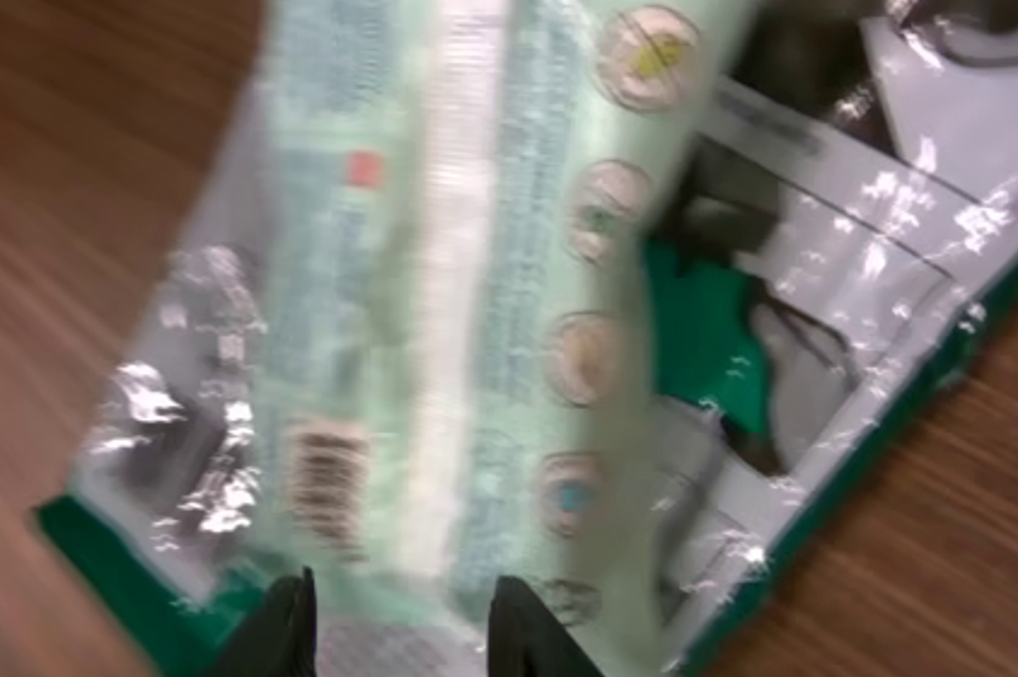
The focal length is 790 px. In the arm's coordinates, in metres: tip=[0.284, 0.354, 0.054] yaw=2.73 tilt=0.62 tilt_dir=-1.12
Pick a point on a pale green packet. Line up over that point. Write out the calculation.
Pale green packet: pixel (496, 61)
Going straight down, the gripper lands at: (484, 550)
Error right in the image: about 0.005 m
Error up in the image: about 0.070 m
Image right, in the arm's axes = (cos(yaw), sin(yaw)) = (cos(2.73), sin(2.73)) = (-0.916, 0.400)
Image up, in the arm's axes = (-sin(yaw), cos(yaw)) = (-0.400, -0.916)
Move = error right * image right + error up * image up = 0.005 * (-0.916, 0.400) + 0.070 * (-0.400, -0.916) = (-0.033, -0.062) m
New position = tip + move = (0.284, 0.354) + (-0.033, -0.062) = (0.251, 0.292) m
Distance to move = sqrt((-0.033)^2 + (-0.062)^2) = 0.070 m
Lined up before the move (within 0.02 m)? 0.070 >= 0.02, so no
